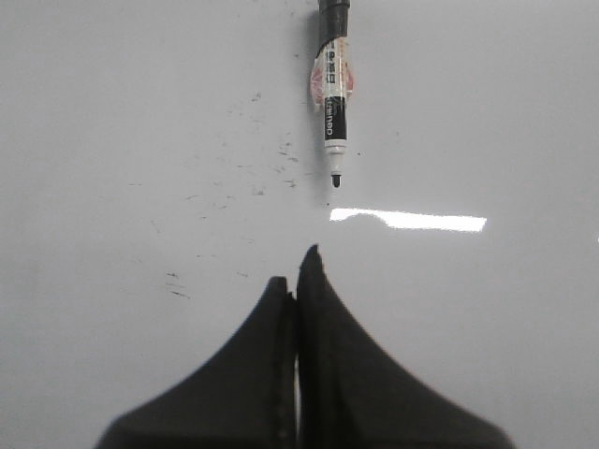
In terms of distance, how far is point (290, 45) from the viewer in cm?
32.6

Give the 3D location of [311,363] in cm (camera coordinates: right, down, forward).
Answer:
(0.2, 3.2, 9.3)

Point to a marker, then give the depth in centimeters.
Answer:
[334,98], 29.9 centimeters

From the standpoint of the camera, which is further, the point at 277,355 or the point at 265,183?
the point at 265,183

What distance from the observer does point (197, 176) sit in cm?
32.0

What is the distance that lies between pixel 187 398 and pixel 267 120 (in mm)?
272

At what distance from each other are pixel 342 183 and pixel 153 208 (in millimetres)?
132

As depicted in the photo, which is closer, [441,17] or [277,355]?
[277,355]

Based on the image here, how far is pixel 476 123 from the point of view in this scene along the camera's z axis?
325 millimetres

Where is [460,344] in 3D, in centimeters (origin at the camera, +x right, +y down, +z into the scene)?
(10.9, 9.6, 31.4)

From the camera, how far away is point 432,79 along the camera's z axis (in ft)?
1.07

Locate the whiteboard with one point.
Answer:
[487, 338]

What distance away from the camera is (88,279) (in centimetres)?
31.5

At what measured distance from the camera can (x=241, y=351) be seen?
3.31 inches

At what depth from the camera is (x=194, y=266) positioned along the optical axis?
316 mm

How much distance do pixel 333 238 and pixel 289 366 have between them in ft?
0.76

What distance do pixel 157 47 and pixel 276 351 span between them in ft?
0.96

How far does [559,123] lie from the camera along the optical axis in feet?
1.06
